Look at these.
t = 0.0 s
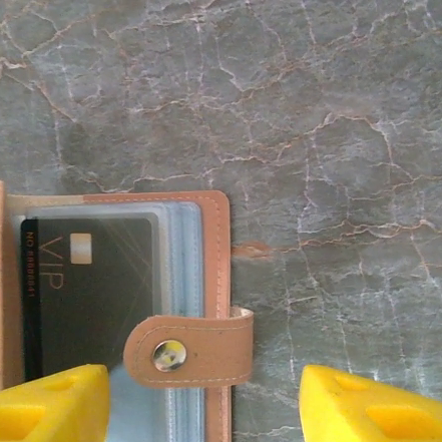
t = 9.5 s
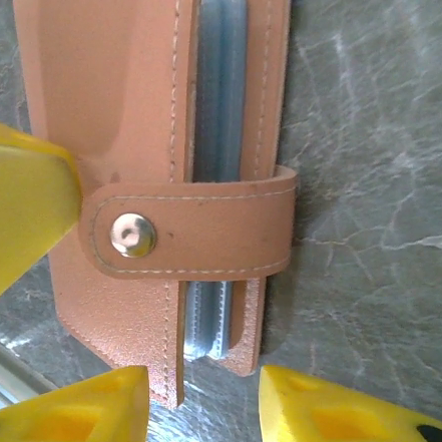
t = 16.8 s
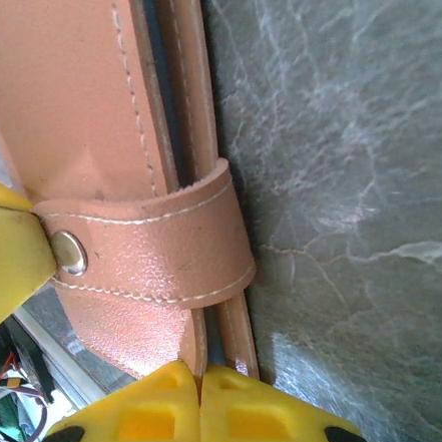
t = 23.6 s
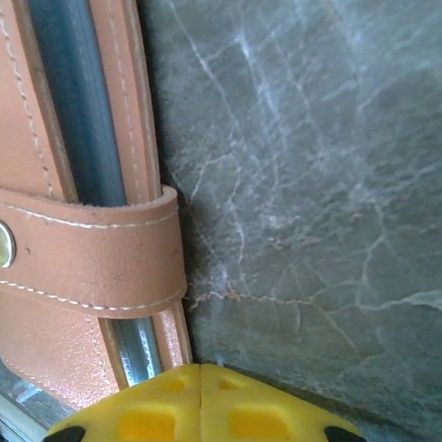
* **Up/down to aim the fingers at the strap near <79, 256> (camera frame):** up
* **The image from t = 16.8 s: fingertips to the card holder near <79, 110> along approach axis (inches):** 0.3
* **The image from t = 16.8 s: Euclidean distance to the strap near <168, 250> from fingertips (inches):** 1.8
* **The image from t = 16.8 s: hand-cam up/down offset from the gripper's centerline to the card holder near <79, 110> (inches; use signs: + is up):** +2.4
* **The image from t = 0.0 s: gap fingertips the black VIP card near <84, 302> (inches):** 2.6
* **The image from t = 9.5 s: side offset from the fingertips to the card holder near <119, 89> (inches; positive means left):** +0.8
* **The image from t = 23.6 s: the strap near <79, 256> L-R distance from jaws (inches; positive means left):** +0.9
